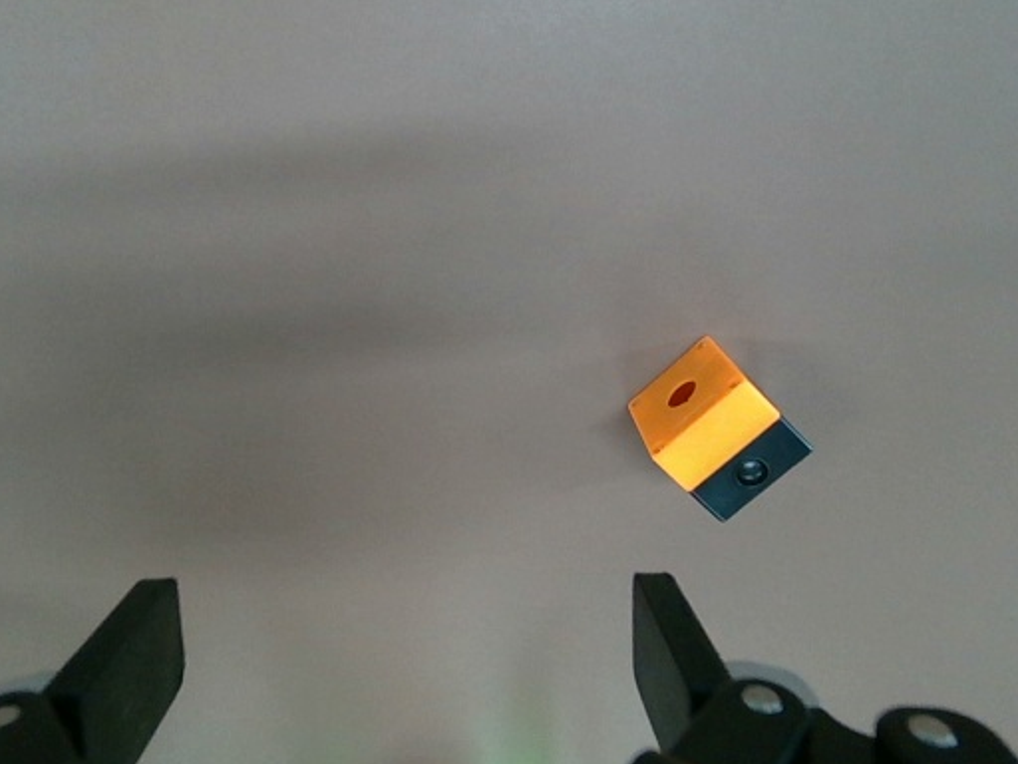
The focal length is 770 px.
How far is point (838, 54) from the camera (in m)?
0.448
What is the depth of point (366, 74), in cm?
45.3
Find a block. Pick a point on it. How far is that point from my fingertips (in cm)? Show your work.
Where the fingertips would meet: at (407, 585), depth ≈ 16.4 cm
Block: at (712, 430), depth ≈ 44.2 cm
Ahead = object depth − fingertip depth = 44.2 − 16.4 = 27.8 cm
Right of the fingertips ≈ 15.7 cm
Down from the fingertips ≈ 1.2 cm
Total distance = √(ahead² + right² + down²) = √(27.8² + 15.7² + 1.2²) = 31.9 cm
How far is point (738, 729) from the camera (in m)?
0.098
